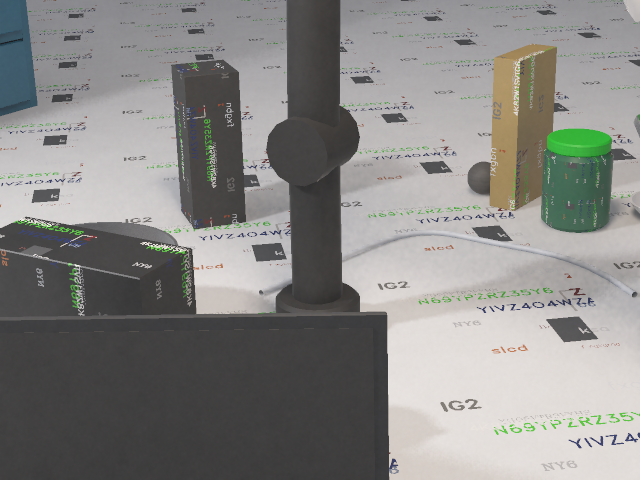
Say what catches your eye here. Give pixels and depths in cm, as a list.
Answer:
- box (521,123): 145.5 cm

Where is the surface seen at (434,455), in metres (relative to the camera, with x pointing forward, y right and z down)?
(0.957, 0.092, 0.174)

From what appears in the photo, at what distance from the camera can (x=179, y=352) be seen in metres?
0.75

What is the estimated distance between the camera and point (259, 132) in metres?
1.85

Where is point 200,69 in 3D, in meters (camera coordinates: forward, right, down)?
(1.418, -0.143, -0.204)

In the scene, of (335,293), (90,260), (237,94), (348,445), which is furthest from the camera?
(237,94)

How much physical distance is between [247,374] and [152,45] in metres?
1.83

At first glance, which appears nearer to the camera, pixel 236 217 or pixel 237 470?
pixel 237 470

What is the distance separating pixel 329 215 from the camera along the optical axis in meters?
1.12

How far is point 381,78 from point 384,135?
1.219 ft

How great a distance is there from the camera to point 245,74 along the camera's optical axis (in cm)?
221.9

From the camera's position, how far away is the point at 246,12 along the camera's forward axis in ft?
9.23

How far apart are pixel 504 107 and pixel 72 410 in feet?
2.76

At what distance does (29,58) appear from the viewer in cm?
200.3

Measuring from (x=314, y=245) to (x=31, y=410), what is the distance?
43.1cm

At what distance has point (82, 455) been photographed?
755 millimetres

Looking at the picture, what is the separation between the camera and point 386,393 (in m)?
0.75

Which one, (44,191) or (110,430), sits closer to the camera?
(110,430)
